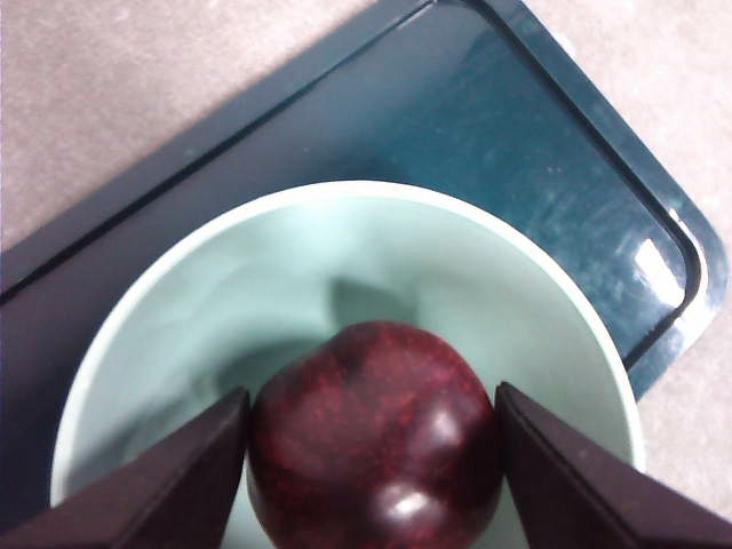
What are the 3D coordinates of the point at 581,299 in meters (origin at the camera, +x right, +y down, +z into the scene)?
(0.048, 0.006, 0.122)

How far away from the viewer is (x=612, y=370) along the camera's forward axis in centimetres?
11.9

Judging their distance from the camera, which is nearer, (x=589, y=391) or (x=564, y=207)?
(x=589, y=391)

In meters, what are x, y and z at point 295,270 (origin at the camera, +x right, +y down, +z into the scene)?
(-0.022, -0.001, 0.144)

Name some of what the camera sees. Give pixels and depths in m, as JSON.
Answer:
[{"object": "plum", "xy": [376, 442], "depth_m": 0.095}, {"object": "dark tray", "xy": [514, 126], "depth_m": 0.190}, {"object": "green bowl", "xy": [172, 297], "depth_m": 0.114}]

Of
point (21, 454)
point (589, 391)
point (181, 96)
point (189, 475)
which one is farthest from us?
point (181, 96)

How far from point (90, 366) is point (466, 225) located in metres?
0.085

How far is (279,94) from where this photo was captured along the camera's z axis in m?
0.175

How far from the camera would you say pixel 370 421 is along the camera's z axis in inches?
3.83

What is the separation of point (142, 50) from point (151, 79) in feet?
0.035

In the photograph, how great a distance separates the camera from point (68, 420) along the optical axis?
0.098 meters

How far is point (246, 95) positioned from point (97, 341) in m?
0.103

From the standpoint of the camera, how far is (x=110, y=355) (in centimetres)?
10.3

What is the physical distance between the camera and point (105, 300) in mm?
156

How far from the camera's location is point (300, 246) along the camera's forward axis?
5.31 inches

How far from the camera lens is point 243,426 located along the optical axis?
115mm

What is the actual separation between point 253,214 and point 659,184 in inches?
6.09

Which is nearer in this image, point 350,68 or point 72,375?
point 72,375
